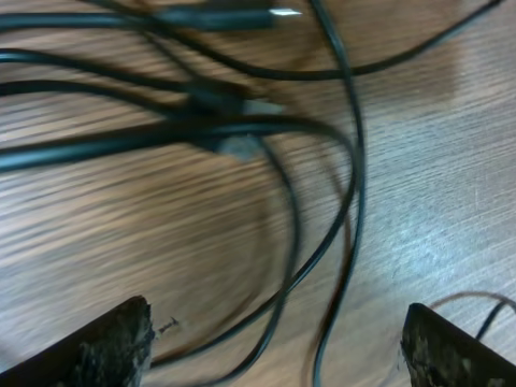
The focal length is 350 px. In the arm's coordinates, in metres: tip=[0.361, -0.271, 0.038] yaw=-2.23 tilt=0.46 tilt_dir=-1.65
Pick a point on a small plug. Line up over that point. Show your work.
Small plug: at (213, 15)
Going straight down, the gripper lands at: (231, 253)
Gap right in the image ~ -0.005 m
Gap up in the image ~ 0.087 m
Image right, in the arm's axes = (cos(yaw), sin(yaw)) = (cos(-2.23), sin(-2.23)) = (-0.612, -0.790)
Image up, in the arm's axes = (-sin(yaw), cos(yaw)) = (0.790, -0.612)
Move = gap right * image right + gap up * image up = -0.005 * (-0.612, -0.790) + 0.087 * (0.790, -0.612) = (0.072, -0.049) m
New position = tip + move = (0.361, -0.271) + (0.072, -0.049) = (0.433, -0.320) m
Length of the move = sqrt(0.072**2 + (-0.049)**2) = 0.087 m
Lined up already (within 0.02 m)? 0.087 >= 0.02, so no
